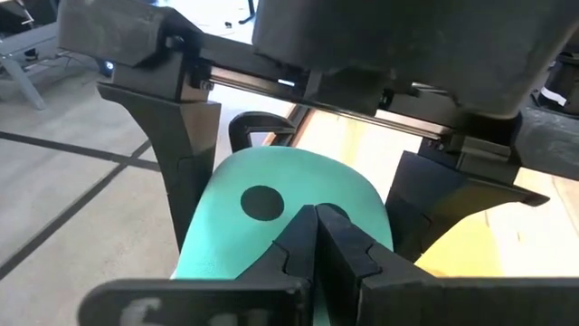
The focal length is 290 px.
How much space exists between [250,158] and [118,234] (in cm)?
158.9

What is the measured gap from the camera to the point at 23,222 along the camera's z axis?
1.558 meters

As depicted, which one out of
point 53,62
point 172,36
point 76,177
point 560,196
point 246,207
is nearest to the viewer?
point 172,36

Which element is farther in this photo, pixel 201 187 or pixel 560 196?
pixel 560 196

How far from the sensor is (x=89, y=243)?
55.60 inches

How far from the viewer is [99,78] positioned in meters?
3.061

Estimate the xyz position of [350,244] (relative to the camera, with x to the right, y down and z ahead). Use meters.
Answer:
(0.015, 0.020, 0.074)

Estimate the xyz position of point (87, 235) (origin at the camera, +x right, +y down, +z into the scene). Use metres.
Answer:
(-1.018, 0.348, 1.448)

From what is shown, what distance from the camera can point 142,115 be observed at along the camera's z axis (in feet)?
0.321

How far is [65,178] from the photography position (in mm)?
1810

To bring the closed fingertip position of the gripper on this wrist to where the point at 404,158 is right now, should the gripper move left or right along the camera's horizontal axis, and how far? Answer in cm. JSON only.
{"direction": "right", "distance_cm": 4.5}

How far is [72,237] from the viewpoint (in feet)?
4.743

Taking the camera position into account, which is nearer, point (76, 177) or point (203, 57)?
point (203, 57)

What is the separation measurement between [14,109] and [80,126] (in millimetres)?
928

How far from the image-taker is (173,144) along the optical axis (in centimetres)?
10.7

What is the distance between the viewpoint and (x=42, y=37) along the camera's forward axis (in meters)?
2.578

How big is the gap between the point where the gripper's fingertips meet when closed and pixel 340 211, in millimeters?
13

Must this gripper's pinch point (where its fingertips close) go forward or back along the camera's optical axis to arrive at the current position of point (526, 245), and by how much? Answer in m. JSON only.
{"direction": "forward", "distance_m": 0.170}

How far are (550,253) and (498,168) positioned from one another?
0.250 m

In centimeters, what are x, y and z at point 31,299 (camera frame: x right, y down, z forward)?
(-108.3, 55.4, 121.0)

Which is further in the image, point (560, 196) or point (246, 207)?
point (560, 196)

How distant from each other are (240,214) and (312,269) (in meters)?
0.053

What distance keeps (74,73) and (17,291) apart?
9.041 feet

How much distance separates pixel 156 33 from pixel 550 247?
0.362 m

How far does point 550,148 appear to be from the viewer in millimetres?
92

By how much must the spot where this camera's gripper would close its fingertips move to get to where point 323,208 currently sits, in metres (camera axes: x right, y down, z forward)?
(0.001, -0.004, -0.007)

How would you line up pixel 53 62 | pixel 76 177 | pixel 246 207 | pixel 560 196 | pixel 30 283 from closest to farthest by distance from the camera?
pixel 246 207 → pixel 560 196 → pixel 30 283 → pixel 76 177 → pixel 53 62
